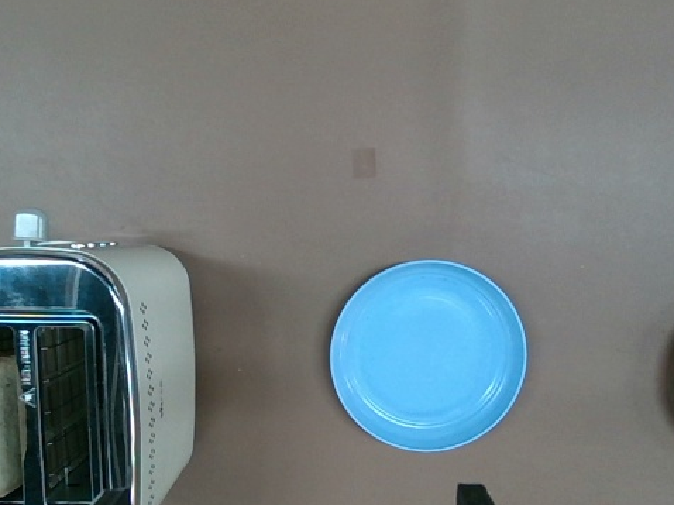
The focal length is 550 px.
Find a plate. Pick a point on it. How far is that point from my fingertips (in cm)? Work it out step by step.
Where the fingertips would meet: pixel (298, 499), depth ≈ 16.4 cm
Plate: pixel (427, 360), depth ≈ 56.6 cm
Ahead = object depth - fingertip depth = 56.6 - 16.4 = 40.2 cm
Right of the fingertips ≈ 10.8 cm
Down from the fingertips ≈ 0.8 cm
Total distance = sqrt(ahead^2 + right^2 + down^2) = sqrt(40.2^2 + 10.8^2 + 0.8^2) = 41.6 cm
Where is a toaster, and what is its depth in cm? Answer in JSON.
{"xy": [92, 315], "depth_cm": 38.8}
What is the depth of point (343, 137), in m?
0.55
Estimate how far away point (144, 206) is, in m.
0.56
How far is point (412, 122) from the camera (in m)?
0.55
